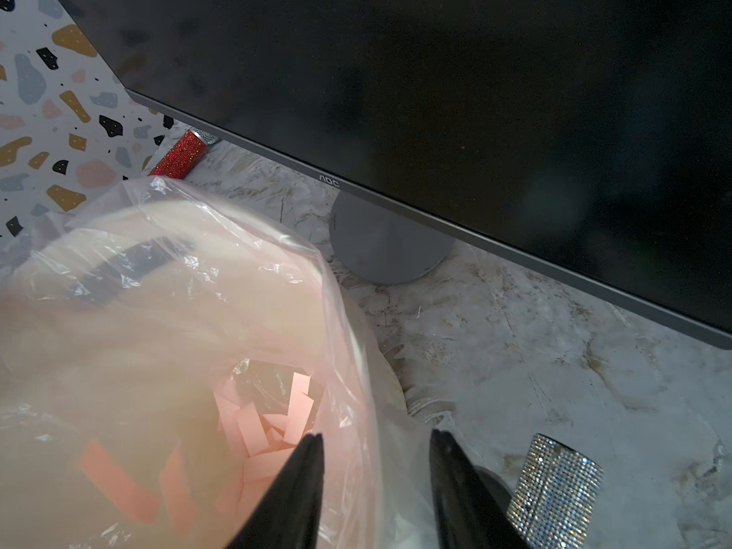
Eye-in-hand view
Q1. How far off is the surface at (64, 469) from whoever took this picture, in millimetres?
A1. 227 millimetres

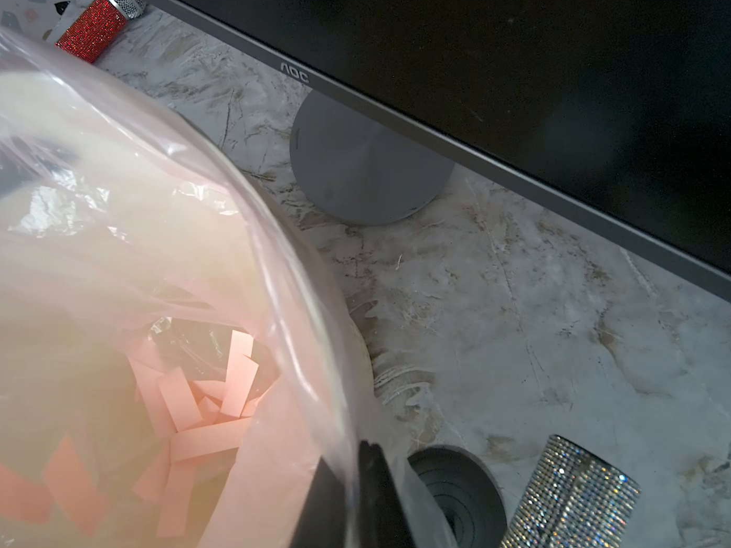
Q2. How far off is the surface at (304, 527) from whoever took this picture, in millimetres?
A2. 68 millimetres

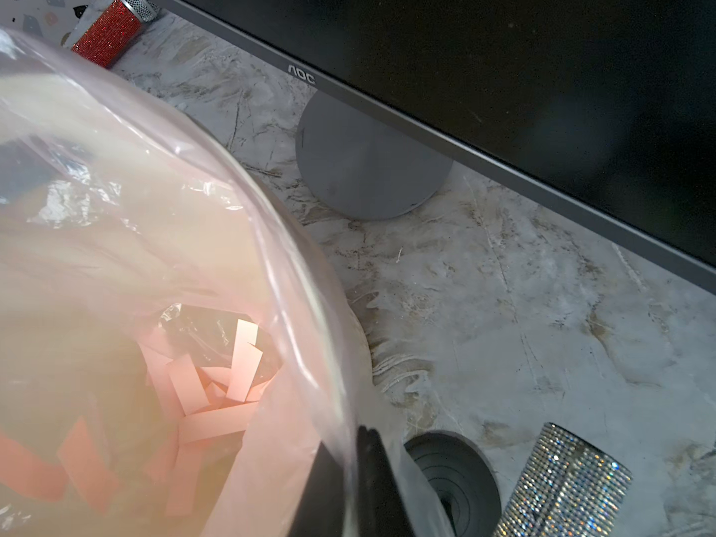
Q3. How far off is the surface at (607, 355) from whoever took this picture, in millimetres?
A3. 348 millimetres

